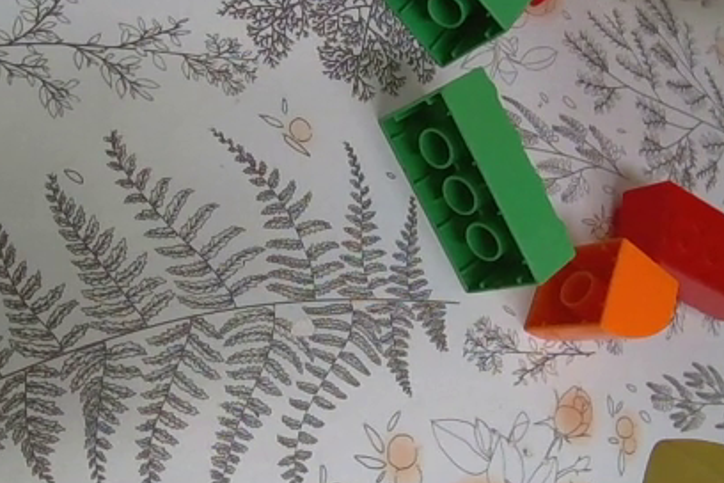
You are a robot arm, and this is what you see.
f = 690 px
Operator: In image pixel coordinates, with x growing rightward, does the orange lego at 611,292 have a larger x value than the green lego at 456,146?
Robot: yes
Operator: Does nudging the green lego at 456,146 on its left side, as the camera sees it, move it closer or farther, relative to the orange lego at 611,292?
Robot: closer
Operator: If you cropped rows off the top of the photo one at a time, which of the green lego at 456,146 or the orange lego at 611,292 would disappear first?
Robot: the green lego
